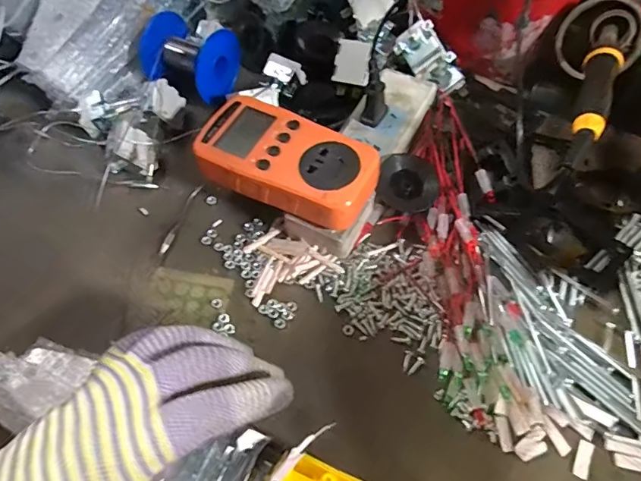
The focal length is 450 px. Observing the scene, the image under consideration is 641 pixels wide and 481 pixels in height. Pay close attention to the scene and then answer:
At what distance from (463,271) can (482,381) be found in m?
0.078

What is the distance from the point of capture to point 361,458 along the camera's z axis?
27.6cm

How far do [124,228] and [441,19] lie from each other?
0.339 metres

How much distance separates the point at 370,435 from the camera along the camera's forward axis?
283 millimetres

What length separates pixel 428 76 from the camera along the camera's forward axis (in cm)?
39.8

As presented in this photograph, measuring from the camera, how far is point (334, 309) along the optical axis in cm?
32.2

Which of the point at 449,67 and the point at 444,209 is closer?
the point at 444,209

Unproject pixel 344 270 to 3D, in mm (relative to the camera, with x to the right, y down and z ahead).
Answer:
(18, 22, 332)

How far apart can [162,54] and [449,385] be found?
369 mm

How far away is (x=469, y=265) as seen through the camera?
12.93 inches

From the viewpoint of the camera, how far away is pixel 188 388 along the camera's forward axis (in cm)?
21.9

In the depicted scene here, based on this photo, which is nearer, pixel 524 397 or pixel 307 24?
pixel 524 397

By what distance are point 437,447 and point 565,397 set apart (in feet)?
0.289

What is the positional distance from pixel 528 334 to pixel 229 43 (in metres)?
0.345

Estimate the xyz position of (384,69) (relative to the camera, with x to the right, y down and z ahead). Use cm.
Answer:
(5.8, -15.4, 40.1)

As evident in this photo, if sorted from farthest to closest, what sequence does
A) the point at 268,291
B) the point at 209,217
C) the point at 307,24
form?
the point at 307,24 > the point at 209,217 > the point at 268,291

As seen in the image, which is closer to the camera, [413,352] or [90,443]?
[90,443]

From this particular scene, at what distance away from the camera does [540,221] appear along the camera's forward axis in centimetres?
35.2

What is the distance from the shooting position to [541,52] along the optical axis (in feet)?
1.335

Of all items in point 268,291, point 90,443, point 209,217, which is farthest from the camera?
point 209,217

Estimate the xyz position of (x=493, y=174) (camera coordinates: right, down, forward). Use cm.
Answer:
(13.6, -5.2, 35.3)

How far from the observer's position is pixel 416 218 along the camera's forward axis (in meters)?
0.357

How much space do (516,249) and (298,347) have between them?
0.597ft
